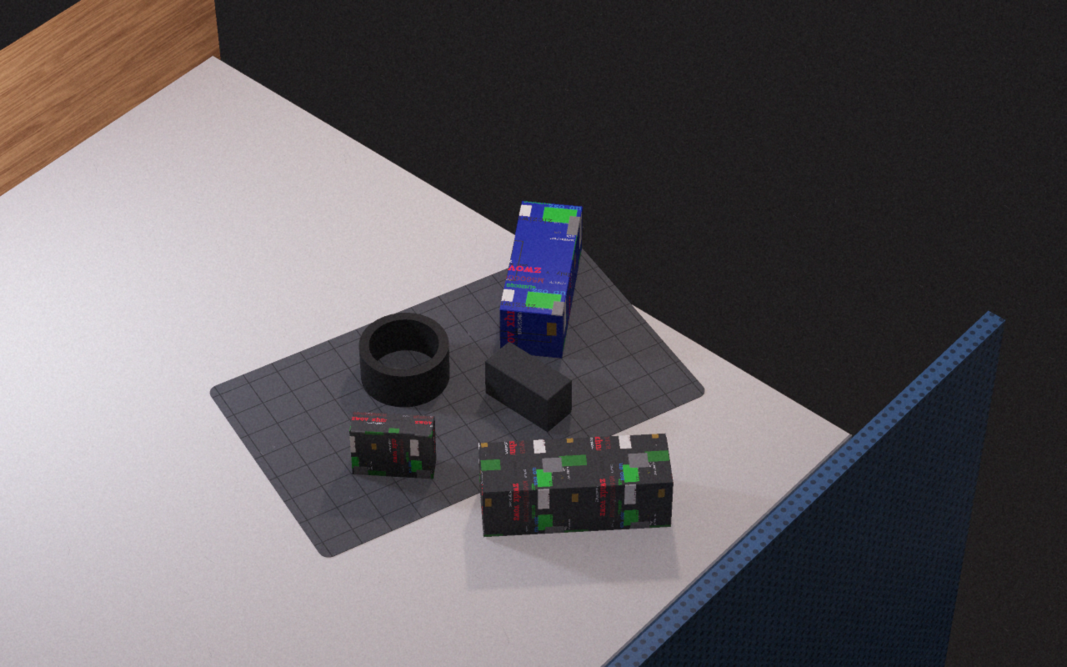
distance camera the spot at [915, 373]
=> 12.9 ft
depth from camera for the box at pixel [393, 444]
=> 9.1 ft
Give the 3D distance separating the box at pixel [393, 444] and the spot at [554, 371].
=> 0.7 ft
How far away from the viewer does the spot at [554, 371] sit?
=> 9.3 ft
Depth estimate for the spot at [283, 263], please.
=> 9.9 ft
What depth does the camera see the spot at [738, 413] at?
=> 9.4 ft
From where the camera is, is the spot at [4, 27] the more distant one compared to the spot at [593, 444]?
=> yes
Compute the depth of the spot at [552, 296] in camera coordinates.
=> 9.5 ft
